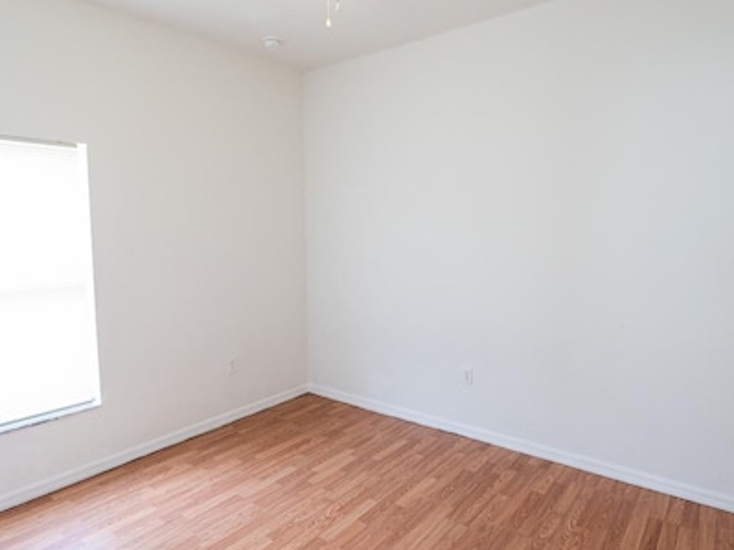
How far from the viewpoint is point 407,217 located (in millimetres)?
3674

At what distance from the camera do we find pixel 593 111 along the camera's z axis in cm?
288

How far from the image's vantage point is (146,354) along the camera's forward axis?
3.15m

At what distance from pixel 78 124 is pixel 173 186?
67 centimetres

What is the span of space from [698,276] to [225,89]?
3.12 metres

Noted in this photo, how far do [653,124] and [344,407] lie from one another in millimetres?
2859

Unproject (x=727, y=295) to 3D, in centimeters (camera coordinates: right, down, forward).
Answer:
(176, 10, 257)

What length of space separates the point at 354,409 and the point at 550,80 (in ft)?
8.92

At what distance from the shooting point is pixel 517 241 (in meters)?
3.20

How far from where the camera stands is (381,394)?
156 inches

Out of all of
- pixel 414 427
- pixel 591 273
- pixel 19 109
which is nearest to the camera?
pixel 19 109

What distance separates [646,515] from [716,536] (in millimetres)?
279

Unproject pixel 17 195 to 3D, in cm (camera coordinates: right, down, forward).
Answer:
(-187, -42, 257)

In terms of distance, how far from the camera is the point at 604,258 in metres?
2.91

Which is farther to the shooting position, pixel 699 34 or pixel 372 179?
pixel 372 179

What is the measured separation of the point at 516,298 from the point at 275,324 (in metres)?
1.90

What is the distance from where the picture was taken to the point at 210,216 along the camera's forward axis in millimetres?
3485

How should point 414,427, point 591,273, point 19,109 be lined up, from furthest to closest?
point 414,427
point 591,273
point 19,109

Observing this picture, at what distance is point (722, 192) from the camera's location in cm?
254

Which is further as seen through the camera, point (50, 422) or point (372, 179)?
point (372, 179)

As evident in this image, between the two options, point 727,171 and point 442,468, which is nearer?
point 727,171

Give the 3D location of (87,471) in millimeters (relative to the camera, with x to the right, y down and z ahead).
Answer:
(-1651, 1157, 2885)

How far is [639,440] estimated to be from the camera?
2884mm
